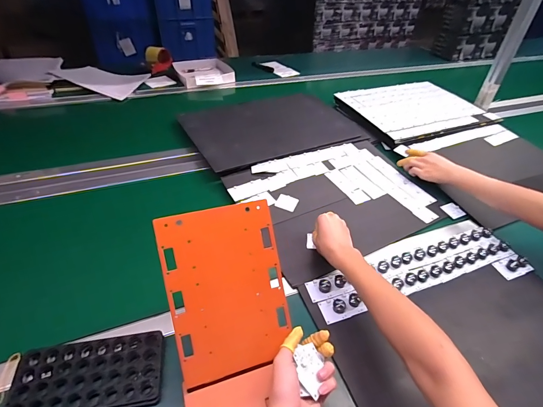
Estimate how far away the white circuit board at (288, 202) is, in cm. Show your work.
Opposite edges: (277, 199), (296, 206)
True span: about 5.2 cm
Span in pixels = sqrt((296 - 277)^2 + (206 - 199)^2) = 20 px
Focal length: about 330 px
Depth = focal length * true span / span in pixels = 330 * 5.2 / 20 = 85.8 cm
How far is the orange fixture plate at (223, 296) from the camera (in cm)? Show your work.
Opposite edges: (203, 209), (236, 375)
True span: about 24.4 cm
Span in pixels = sqrt((236 - 203)^2 + (375 - 209)^2) = 169 px
Depth = focal length * true span / span in pixels = 330 * 24.4 / 169 = 47.6 cm
